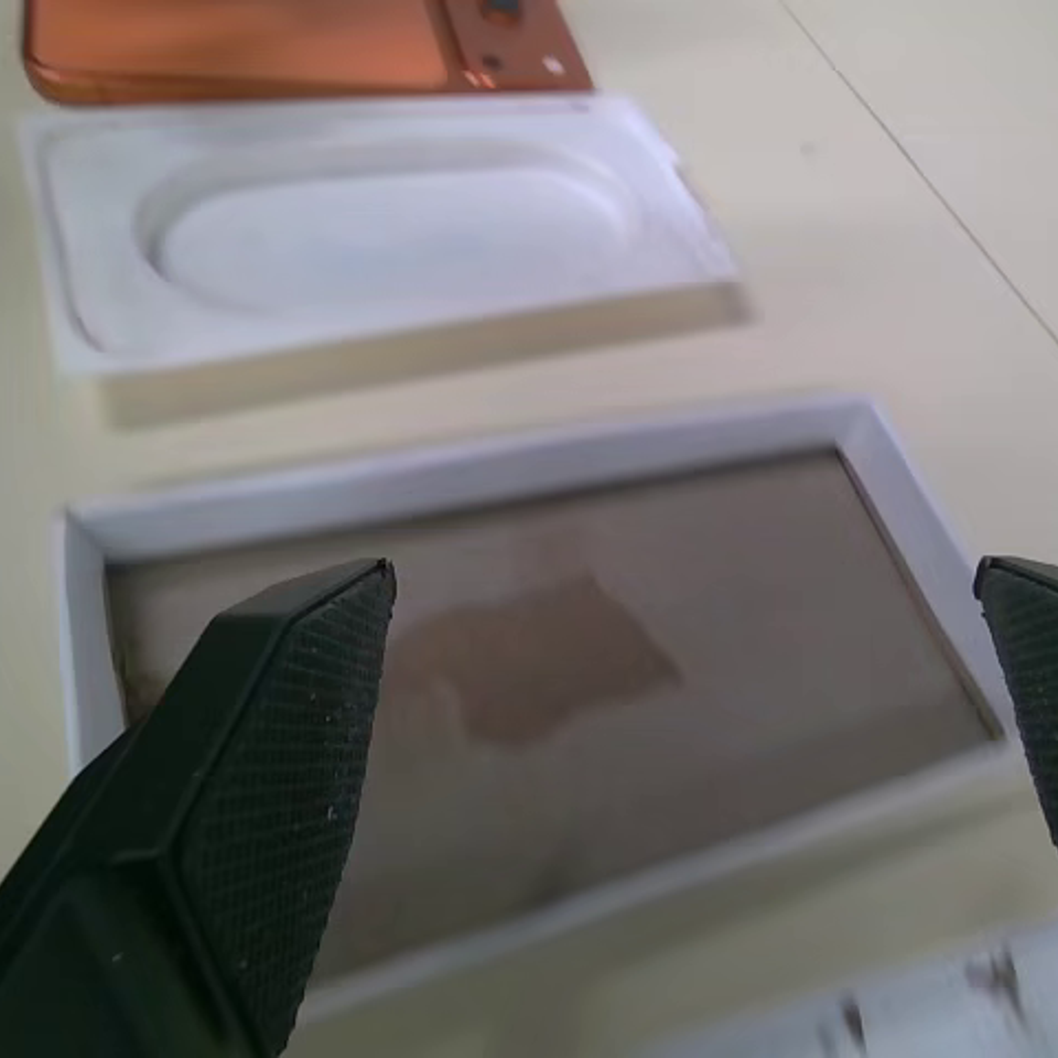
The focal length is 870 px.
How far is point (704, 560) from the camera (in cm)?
20.0
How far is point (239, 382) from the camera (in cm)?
20.1
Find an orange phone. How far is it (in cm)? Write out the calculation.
Pixel: (87, 49)
Opposite edges: (25, 51), (578, 51)
Apparent size = 578 − 25 = 553 px
Real size ≈ 16.4 cm
Distance = focal length × real size / apparent size = 870 × 16.4 / 553 = 25.8 cm
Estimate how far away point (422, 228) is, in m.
0.24
